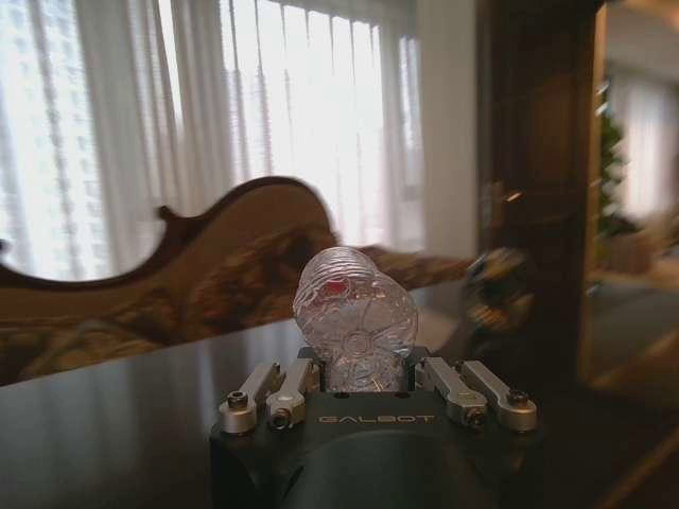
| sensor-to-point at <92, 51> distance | 1.99m |
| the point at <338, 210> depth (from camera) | 2.88m |
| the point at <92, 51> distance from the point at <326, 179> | 1.45m |
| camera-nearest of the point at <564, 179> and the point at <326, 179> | The point at <564, 179> |
